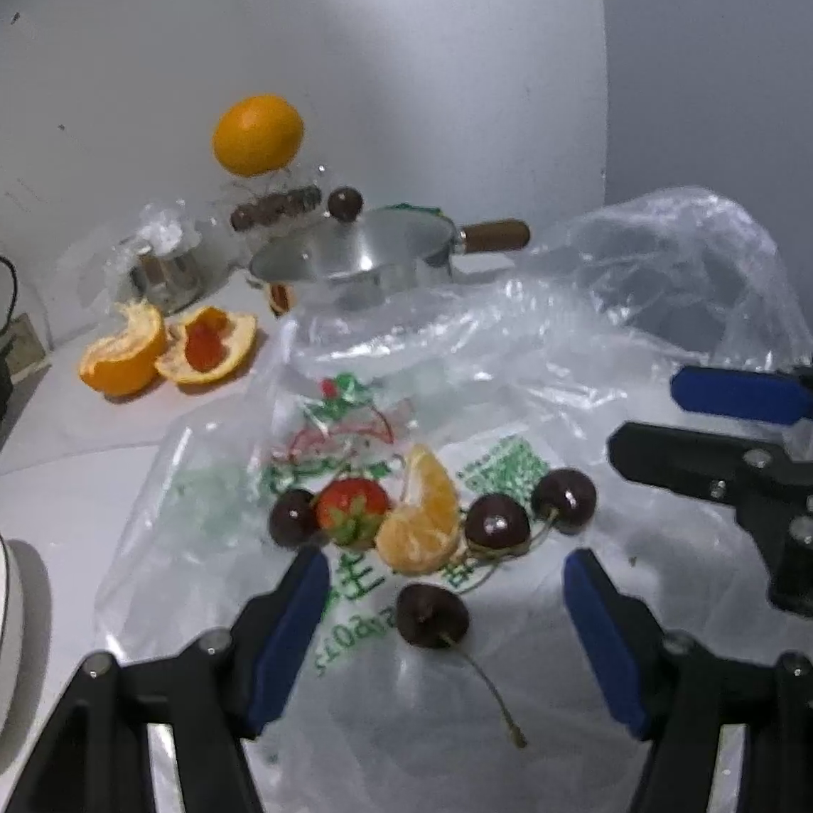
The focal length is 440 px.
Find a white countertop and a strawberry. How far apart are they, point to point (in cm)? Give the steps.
White countertop: pixel (77, 485), depth ~ 23.3 cm
Strawberry: pixel (353, 511), depth ~ 17.6 cm
Offset across the image ~ 23.0 cm
Depth offset = 23.3 - 17.6 = 5.7 cm
Distance = sqrt(offset across the image**2 + depth offset**2) = sqrt(23.0**2 + 5.7**2) = 23.7 cm
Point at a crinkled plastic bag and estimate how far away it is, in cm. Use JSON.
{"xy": [517, 385], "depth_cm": 22.3}
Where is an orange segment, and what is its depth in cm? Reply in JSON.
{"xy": [422, 523], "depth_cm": 17.3}
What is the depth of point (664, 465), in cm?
11.0
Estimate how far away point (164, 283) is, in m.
0.384
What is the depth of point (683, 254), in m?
0.162
